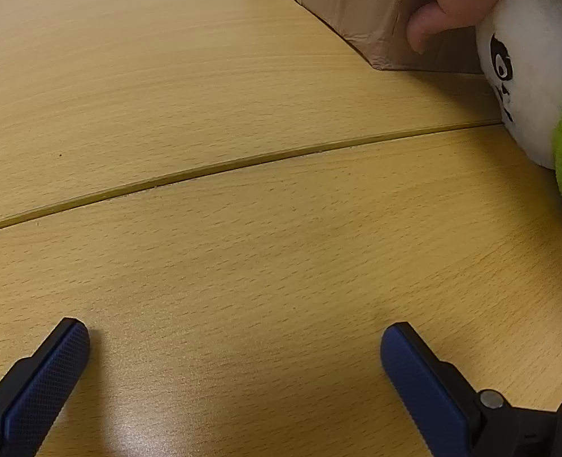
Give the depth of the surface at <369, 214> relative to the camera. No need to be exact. 15 centimeters
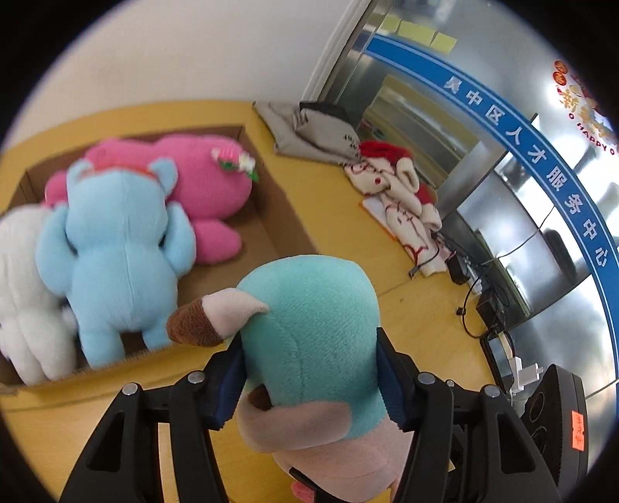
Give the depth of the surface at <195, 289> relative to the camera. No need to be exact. 27 centimeters
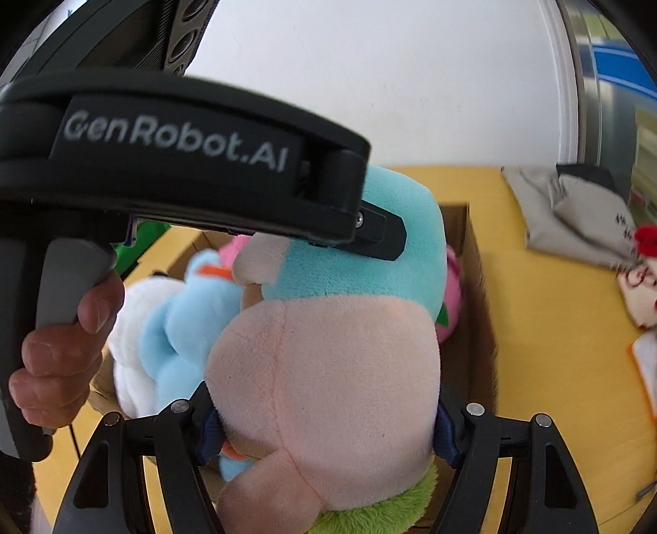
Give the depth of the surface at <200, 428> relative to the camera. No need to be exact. 7 centimeters
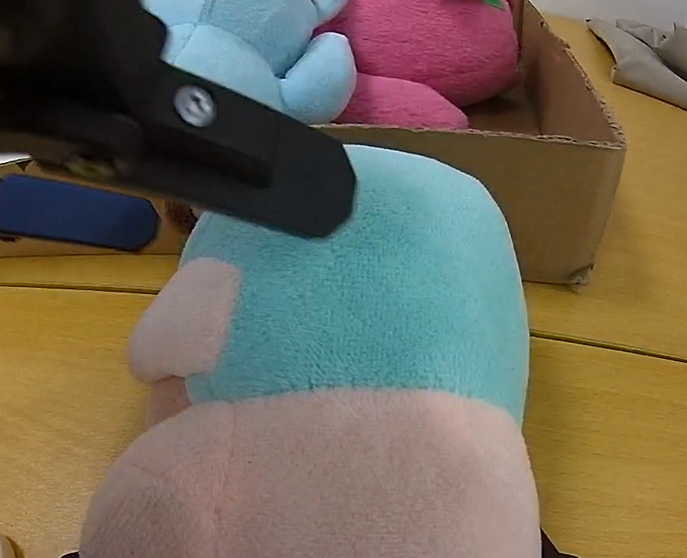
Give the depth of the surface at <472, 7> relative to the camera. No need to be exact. 27 centimeters
